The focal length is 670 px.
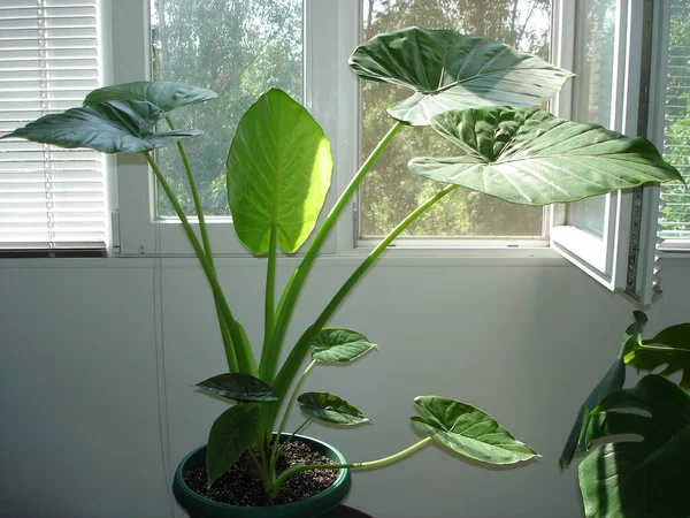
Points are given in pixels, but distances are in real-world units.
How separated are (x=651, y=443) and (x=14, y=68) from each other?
4.90 ft

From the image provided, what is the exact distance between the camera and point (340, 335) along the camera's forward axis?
1161 millimetres

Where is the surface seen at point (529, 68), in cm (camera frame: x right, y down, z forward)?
(27, -28, 100)

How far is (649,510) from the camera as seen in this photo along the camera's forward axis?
0.78 m

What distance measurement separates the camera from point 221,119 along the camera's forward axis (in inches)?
61.1

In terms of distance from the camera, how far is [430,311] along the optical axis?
1569 mm

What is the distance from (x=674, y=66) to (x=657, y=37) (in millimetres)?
477

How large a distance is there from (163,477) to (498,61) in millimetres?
1202

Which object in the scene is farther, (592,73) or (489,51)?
(592,73)

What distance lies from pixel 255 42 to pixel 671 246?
3.52 feet

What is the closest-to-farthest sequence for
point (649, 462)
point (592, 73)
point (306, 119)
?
1. point (649, 462)
2. point (306, 119)
3. point (592, 73)

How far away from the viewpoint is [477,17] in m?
1.56

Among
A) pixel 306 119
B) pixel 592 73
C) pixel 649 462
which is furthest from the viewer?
pixel 592 73

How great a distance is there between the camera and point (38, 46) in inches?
60.2

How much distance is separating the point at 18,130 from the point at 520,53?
0.73m

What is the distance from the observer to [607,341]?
5.15ft

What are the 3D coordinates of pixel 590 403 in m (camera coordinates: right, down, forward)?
(0.35, 0.20, 0.95)

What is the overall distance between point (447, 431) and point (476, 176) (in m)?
0.44

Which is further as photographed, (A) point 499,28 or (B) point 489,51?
(A) point 499,28

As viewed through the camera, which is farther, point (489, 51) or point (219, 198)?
point (219, 198)

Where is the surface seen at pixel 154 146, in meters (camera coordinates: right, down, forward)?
(-0.23, -0.14, 0.82)

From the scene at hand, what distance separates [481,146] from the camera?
0.84 m

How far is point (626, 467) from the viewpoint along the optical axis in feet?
2.68
